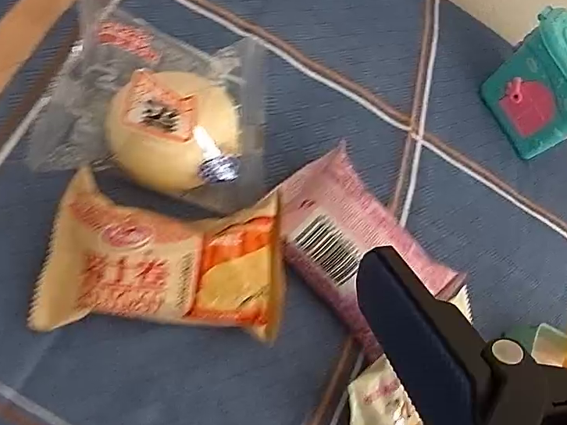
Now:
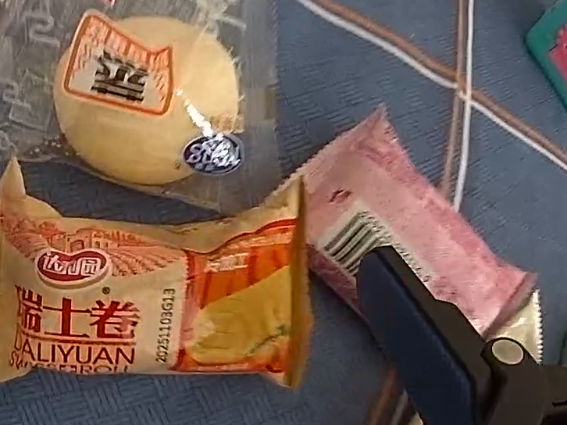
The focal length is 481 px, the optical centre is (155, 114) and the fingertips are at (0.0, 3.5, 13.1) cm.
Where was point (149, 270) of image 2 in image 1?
[176, 241]
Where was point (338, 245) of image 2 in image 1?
[303, 239]
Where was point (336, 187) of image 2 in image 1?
[304, 198]
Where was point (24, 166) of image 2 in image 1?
[91, 172]
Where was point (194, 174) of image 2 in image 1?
[204, 184]
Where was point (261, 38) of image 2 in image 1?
[256, 91]
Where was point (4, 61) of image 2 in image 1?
[74, 99]
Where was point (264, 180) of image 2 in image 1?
[252, 192]
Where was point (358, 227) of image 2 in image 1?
[318, 226]
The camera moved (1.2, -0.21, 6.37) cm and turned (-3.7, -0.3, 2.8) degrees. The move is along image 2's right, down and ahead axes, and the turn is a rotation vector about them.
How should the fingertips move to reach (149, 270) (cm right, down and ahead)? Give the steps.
In image 1: (176, 241)
Lens distortion: small
Corrected for the turn = (176, 241) rotated by (3.7, 0.3, -2.8) degrees = (184, 207)
Parallax in y = 207 - 270 = -63 px
Pixels from centre = 207 - 114 = 93 px
Depth = (focal length · move down - pixels from centre · move ahead) / parallax = (481 · (-0.21) - 93 · 6.37) / (-63) = (-101.01 - 592.41) / (-63) = -693.42 / (-63) = 11.0 cm
Right of the camera = (x - centre x) · depth / focal length = (149 - 155) · 11.0 / 481 = -0.1 cm
Down from the camera = (y - centre y) · depth / focal length = (270 - 114) · 11.0 / 481 = 3.6 cm
From the fingertips = (right, down, depth) - fingertips = (-0.1, 3.6, 11.0) - (0.0, 3.5, 13.1) = (-0.1, 0.1, -2.1) cm
Between the fingers? yes
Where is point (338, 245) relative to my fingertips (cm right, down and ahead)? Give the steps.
In image 1: (303, 239)
Lens distortion: significant, but it mostly cancels in the depth
Corrected for the turn = (303, 239) rotated by (3.7, 0.3, -2.8) degrees = (309, 199)
Parallax in y = 199 - 245 = -46 px
Pixels from centre = 199 - 114 = 85 px
Depth = (focal length · move down - pixels from centre · move ahead) / parallax = (481 · (-0.21) - 85 · 6.37) / (-46) = (-101.01 - 541.45) / (-46) = -642.46 / (-46) = 14.0 cm
Right of the camera ≈ 5.8 cm
Down from the camera ≈ 4.1 cm
From the fingertips = (right, down, depth) - fingertips = (5.8, 4.1, 14.0) - (0.0, 3.5, 13.1) = (5.8, 0.6, 0.9) cm
Between the fingers? no
